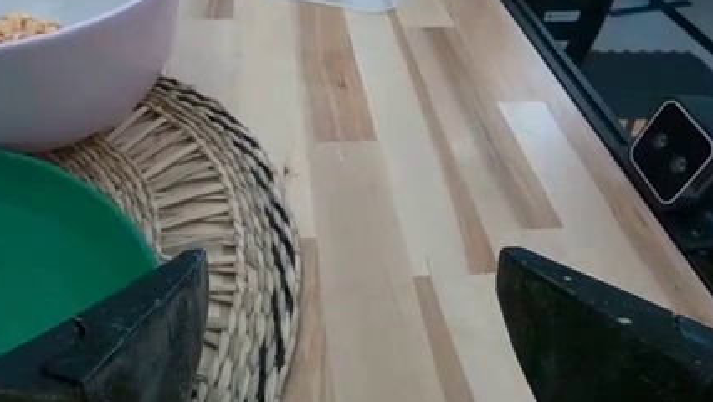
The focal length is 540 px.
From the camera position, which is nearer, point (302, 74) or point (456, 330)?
point (456, 330)

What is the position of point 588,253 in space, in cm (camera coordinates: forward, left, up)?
(28.5, -11.6, -2.6)

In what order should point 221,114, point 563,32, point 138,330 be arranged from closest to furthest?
1. point 138,330
2. point 221,114
3. point 563,32

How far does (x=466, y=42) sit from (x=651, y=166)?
17.3 centimetres

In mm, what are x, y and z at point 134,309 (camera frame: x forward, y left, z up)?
(75, 32, -15)

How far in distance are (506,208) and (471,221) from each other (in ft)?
0.079

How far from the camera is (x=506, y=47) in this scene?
0.424 meters

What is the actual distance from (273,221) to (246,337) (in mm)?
64

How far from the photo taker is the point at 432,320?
0.247m

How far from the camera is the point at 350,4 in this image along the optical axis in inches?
17.39

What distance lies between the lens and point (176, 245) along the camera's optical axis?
25.4 cm

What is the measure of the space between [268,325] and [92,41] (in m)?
0.142

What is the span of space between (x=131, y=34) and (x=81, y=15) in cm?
12.7

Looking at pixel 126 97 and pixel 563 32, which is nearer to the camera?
pixel 126 97

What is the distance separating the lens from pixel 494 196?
0.307 meters

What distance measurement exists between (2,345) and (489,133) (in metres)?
0.282

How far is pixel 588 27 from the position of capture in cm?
71.0

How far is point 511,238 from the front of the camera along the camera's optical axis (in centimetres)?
28.6

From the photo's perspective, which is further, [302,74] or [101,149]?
[302,74]

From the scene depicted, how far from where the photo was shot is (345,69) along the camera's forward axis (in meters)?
0.382

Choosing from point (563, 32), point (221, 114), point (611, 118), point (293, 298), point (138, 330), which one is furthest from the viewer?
point (563, 32)

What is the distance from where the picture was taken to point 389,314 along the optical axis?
0.247 meters

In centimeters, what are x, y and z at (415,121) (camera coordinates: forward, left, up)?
(34.7, -3.7, 5.1)
